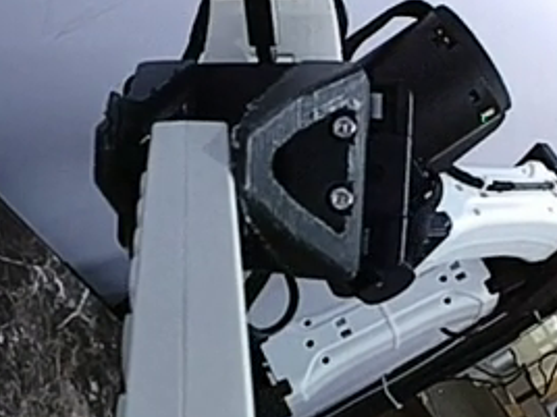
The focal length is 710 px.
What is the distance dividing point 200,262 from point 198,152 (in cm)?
3.9

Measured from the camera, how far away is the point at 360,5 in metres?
0.673

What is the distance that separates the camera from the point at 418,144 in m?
0.305

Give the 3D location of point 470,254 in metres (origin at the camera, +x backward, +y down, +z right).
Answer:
(-0.455, 0.028, 0.126)

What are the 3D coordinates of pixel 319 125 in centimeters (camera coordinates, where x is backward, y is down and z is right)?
(-21.0, -2.4, 1.2)

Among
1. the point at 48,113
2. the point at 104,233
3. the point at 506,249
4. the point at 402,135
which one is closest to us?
the point at 402,135

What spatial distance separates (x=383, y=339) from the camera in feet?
1.827

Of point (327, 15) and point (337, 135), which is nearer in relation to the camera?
point (337, 135)

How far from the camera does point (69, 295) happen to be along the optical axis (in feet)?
2.158

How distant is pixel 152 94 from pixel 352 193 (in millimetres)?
67

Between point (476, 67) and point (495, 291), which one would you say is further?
point (495, 291)

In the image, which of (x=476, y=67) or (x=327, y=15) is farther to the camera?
(x=476, y=67)

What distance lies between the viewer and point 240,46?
251mm

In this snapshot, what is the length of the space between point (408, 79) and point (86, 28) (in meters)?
0.453

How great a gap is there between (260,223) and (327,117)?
0.051m

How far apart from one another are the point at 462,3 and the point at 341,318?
0.338m

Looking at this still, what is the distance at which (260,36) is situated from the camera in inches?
9.82

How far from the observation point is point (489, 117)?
1.001ft

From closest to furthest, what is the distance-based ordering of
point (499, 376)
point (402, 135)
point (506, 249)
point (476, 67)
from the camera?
1. point (402, 135)
2. point (476, 67)
3. point (506, 249)
4. point (499, 376)

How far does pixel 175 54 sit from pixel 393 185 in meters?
0.481

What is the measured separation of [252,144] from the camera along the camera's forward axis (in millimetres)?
161

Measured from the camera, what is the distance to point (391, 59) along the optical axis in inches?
11.98

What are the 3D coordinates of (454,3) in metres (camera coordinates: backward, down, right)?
(-0.676, -0.203, 0.176)
